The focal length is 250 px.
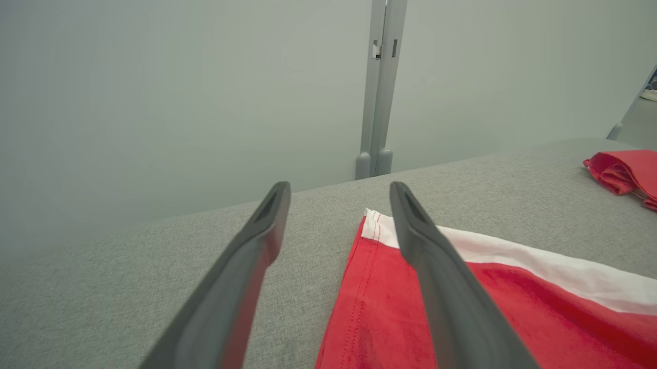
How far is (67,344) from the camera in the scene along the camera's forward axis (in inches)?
6.61

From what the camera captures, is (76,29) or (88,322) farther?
(76,29)

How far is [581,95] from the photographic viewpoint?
0.787m

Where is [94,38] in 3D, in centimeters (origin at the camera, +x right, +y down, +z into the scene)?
(-35.7, -21.0, 36.1)

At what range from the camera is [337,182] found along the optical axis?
66.6 cm

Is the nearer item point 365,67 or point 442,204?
point 442,204

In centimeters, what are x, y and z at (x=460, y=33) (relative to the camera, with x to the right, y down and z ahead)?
(28.8, -31.4, 54.1)

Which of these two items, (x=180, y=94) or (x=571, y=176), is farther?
(x=180, y=94)

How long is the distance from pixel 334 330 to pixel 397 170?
1.939 ft

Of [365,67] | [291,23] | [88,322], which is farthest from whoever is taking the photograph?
[365,67]

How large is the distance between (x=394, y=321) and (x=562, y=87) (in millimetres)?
949

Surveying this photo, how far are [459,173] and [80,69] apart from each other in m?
0.604

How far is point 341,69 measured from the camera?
1.674 ft

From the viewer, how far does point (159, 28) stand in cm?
38.2

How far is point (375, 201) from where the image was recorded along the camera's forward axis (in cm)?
30.4

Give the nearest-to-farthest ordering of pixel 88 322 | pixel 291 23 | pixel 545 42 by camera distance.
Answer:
pixel 88 322 < pixel 291 23 < pixel 545 42

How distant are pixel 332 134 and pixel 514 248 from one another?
44.3 centimetres

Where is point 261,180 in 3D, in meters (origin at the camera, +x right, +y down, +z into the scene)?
(-0.160, 0.011, 0.593)

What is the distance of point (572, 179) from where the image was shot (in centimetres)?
33.8

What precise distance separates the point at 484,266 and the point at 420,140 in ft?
1.725

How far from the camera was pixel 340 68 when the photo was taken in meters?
0.508

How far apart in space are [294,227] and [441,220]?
157mm

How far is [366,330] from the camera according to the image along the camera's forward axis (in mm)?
161
